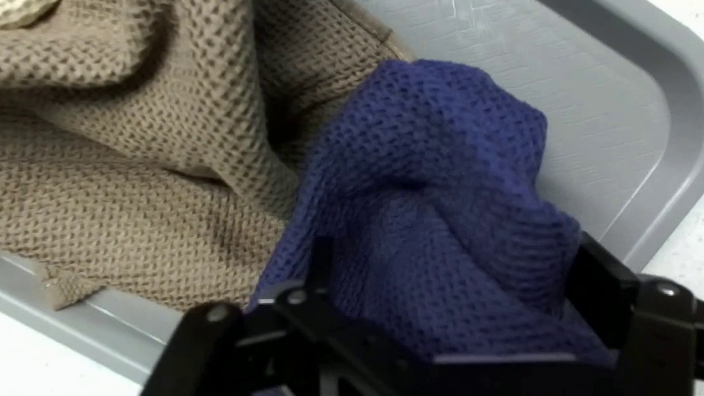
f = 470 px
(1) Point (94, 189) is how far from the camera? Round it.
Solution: Point (94, 189) sits about 0.23 meters away.
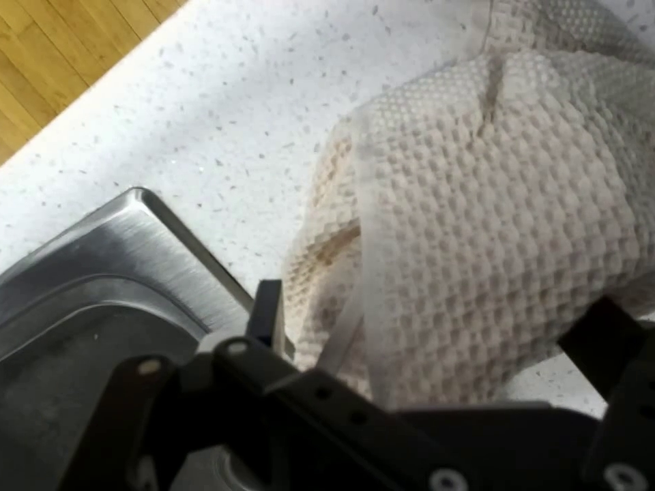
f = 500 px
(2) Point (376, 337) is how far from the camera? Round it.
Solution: Point (376, 337) sits about 0.14 meters away.
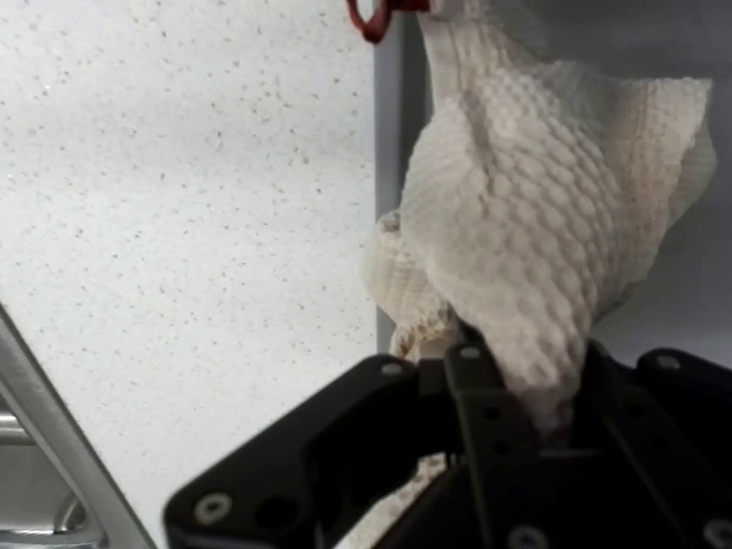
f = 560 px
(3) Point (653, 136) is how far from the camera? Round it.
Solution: Point (653, 136) sits about 0.14 meters away.
